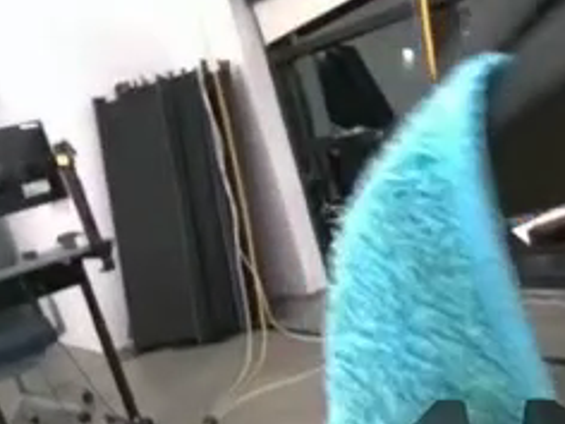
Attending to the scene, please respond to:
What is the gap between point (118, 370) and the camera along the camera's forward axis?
3.572m

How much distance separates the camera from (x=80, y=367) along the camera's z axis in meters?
3.998

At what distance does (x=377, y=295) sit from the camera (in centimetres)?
10.9

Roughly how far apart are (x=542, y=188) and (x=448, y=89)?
2.0cm

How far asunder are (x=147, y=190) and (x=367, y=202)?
4462 mm

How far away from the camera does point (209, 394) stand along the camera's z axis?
13.170 ft

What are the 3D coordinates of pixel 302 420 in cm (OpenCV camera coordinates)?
(9.3, 91.8, 338.4)

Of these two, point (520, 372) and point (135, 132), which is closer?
point (520, 372)

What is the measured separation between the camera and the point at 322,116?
4.374 meters

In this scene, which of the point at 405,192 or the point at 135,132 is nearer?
the point at 405,192

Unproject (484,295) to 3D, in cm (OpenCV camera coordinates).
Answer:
(2.7, 1.1, 10.1)

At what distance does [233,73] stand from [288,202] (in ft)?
2.591

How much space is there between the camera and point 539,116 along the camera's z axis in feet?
0.334

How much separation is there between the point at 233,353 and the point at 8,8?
210.8 centimetres

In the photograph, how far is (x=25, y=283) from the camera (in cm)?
326.2

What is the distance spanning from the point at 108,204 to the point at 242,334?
1.068m

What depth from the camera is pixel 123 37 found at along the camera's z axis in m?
4.384

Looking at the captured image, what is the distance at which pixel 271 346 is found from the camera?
4.663 meters

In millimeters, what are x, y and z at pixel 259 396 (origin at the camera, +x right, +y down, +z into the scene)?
(-105, 920, 3874)

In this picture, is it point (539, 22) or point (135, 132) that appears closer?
point (539, 22)
